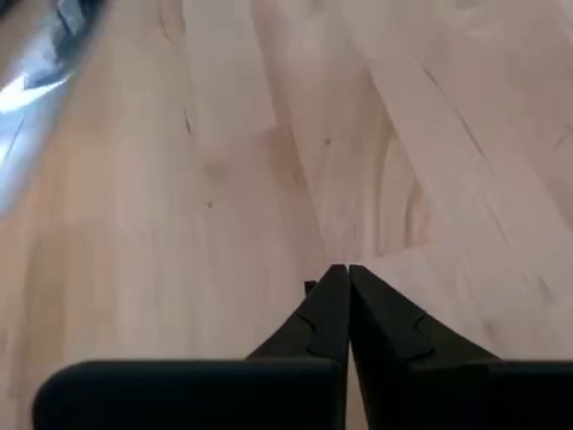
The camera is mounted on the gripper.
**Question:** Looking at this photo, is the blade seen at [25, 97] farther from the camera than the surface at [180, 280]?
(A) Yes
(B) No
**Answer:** A

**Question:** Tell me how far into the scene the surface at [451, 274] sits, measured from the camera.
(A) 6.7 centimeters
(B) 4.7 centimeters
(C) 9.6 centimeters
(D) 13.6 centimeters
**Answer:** D

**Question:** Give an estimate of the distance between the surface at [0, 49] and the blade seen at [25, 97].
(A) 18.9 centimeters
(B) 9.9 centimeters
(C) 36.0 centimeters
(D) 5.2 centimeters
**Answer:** D

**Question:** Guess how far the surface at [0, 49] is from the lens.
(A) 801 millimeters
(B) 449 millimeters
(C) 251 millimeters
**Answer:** C

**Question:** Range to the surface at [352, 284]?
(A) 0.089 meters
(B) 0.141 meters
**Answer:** A

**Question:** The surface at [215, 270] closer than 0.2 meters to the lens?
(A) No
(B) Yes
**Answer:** B

